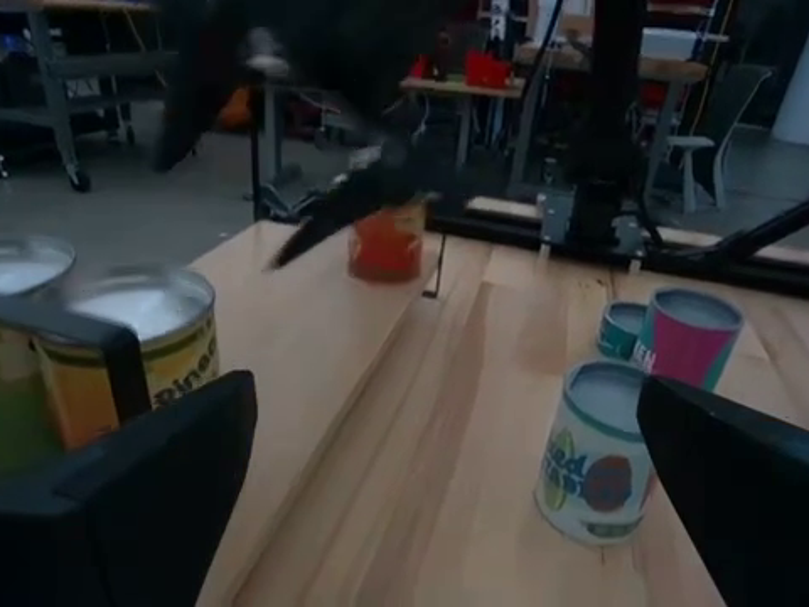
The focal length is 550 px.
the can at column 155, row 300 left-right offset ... 4.5 inches left
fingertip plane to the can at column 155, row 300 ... 4.5 inches
